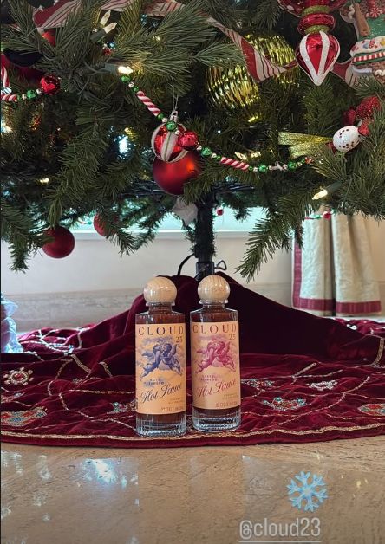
- the round bottle stopper at x=159, y=291 physical width: 4 cm
- the bottle with cork stopper at x=214, y=359 width estimate: 5 cm
- length (the bottle with cork stopper at x=214, y=359): 17 cm
